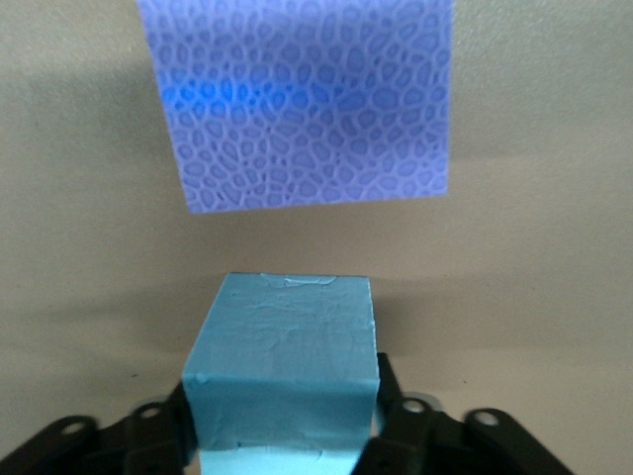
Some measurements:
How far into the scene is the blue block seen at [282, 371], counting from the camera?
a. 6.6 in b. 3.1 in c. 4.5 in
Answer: c
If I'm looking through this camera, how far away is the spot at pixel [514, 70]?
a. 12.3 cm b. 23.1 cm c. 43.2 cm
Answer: a
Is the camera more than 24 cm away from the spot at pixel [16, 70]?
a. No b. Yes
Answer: a
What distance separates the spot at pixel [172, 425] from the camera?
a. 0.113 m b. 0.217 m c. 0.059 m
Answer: a
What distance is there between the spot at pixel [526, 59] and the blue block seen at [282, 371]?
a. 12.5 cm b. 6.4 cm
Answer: a
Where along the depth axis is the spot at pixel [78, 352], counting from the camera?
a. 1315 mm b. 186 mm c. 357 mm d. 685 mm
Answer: b
